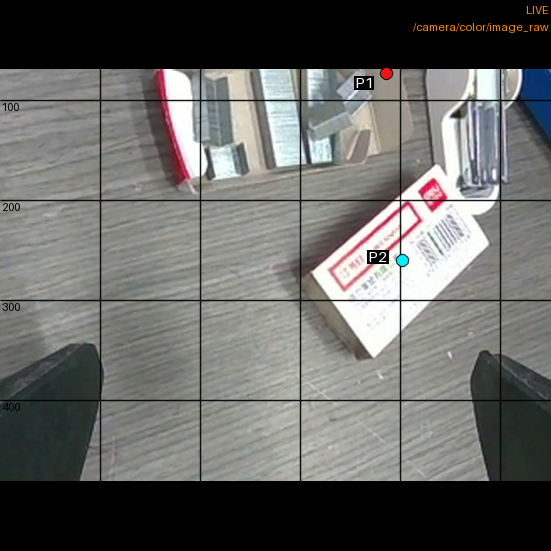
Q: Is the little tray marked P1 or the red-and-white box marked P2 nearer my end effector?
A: The red-and-white box
